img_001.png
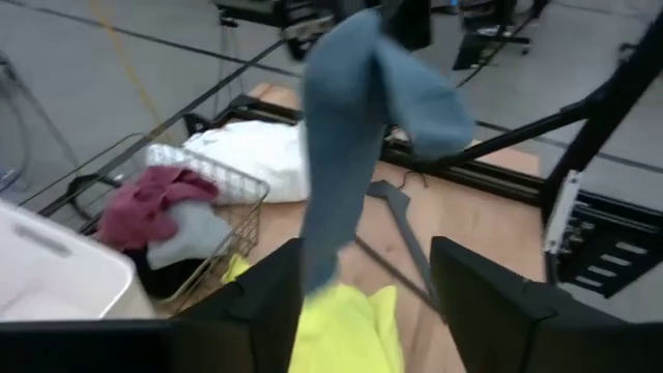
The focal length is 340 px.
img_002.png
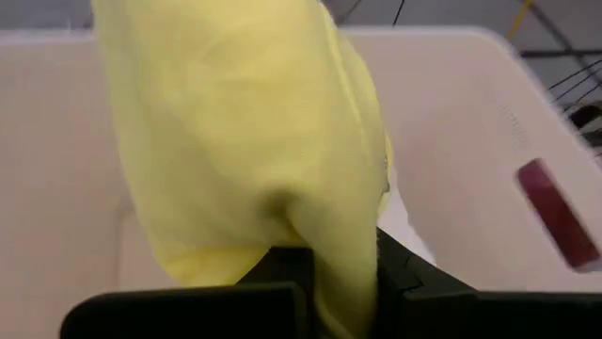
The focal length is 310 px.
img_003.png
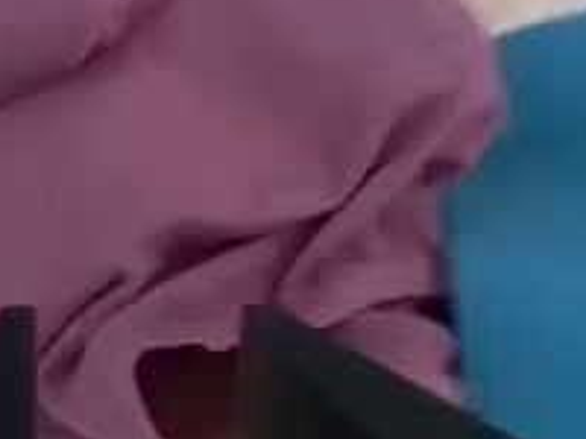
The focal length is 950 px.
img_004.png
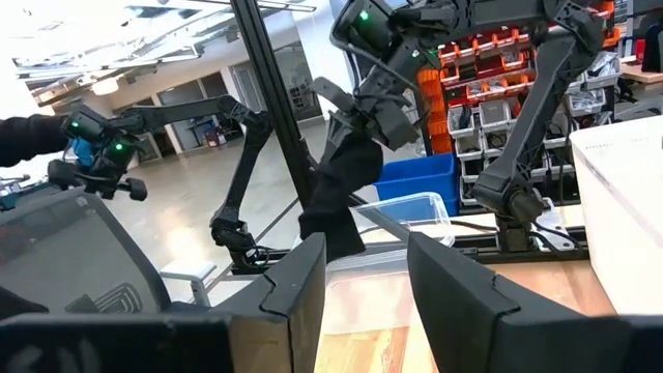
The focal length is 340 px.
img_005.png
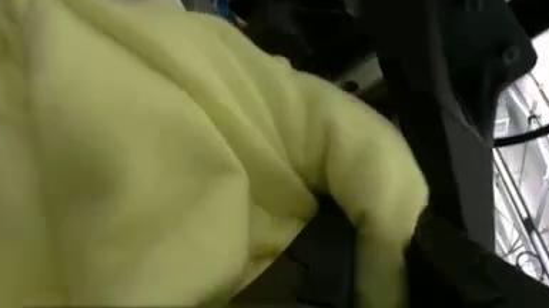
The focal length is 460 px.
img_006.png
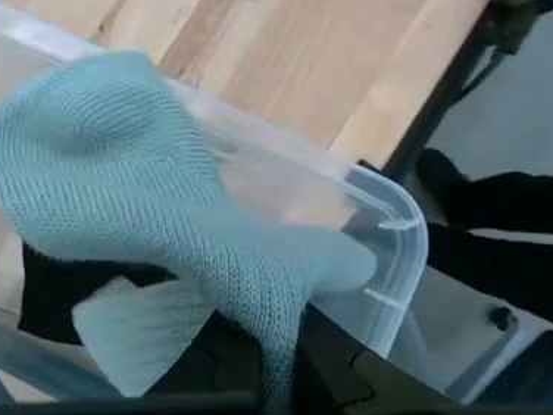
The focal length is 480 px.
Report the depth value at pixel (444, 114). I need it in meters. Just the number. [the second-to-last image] 0.12
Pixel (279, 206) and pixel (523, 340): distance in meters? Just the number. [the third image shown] 0.05
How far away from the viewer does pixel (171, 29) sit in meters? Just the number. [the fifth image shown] 0.10
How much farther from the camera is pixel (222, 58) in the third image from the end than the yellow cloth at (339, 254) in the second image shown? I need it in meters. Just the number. 4.98
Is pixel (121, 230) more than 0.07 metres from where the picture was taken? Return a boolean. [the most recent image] True
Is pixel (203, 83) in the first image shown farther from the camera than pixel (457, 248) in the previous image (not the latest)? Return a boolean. True
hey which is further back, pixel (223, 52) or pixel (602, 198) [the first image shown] pixel (223, 52)
